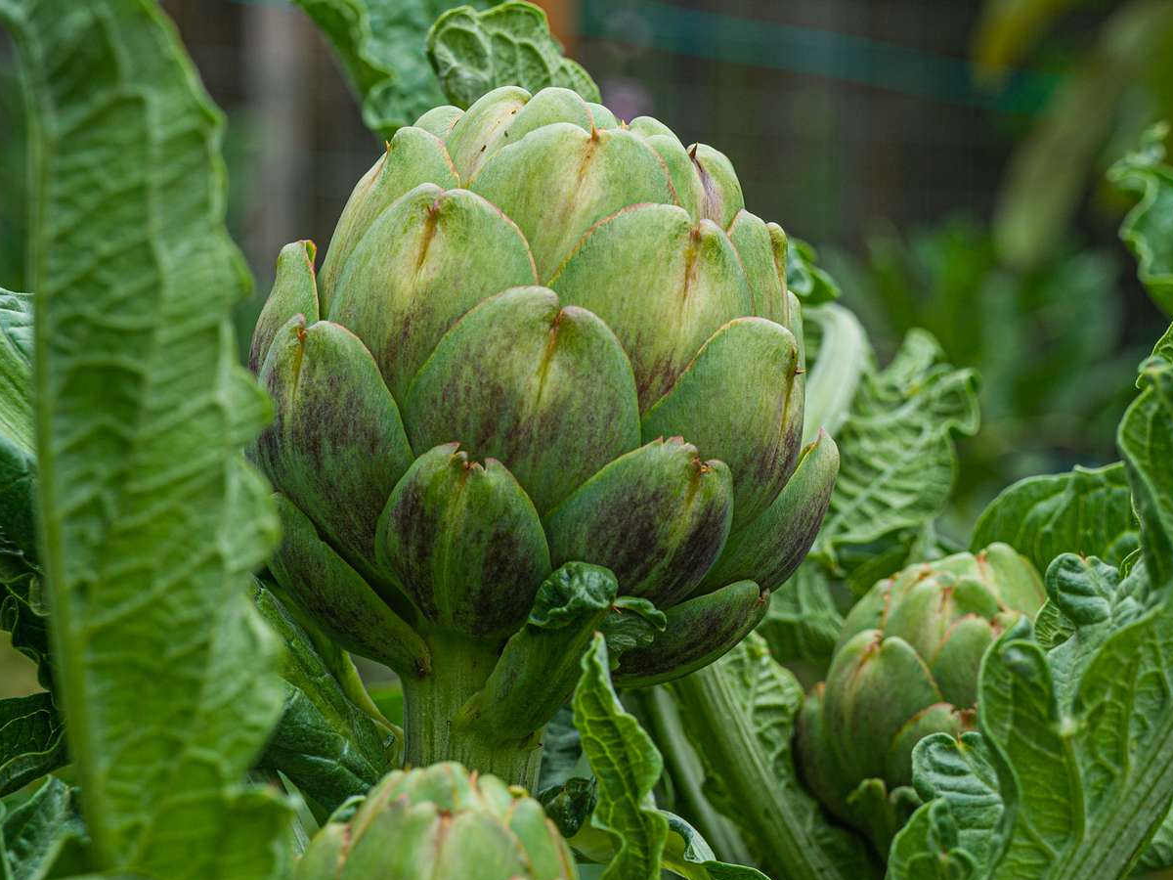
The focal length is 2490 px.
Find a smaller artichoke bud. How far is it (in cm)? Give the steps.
Position in the image: (907, 680)
Edges: (825, 803), (998, 545)
Size in pixels = √((998 − 825)² + (803 − 545)²) = 311 px
Actual size ≈ 6.8 cm
Depth = focal length × actual size ÷ size in pixels = 2490 × 6.8 ÷ 311 = 54.4 cm
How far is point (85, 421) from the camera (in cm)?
37.9
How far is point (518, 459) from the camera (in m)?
0.437
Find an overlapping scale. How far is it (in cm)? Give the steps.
Position in the image: (530, 392)
Edges: (424, 366), (635, 421)
Size in pixels = √((635 − 424)² + (421 − 366)²) = 218 px
Actual size ≈ 3.8 cm
Depth = focal length × actual size ÷ size in pixels = 2490 × 3.8 ÷ 218 = 43.4 cm
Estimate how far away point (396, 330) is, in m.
0.439
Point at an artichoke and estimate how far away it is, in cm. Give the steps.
Position in the image: (538, 399)
Edges: (414, 757), (643, 117)
Size in pixels = √((643 − 414)² + (757 − 117)²) = 680 px
Actual size ≈ 12.1 cm
Depth = focal length × actual size ÷ size in pixels = 2490 × 12.1 ÷ 680 = 44.3 cm
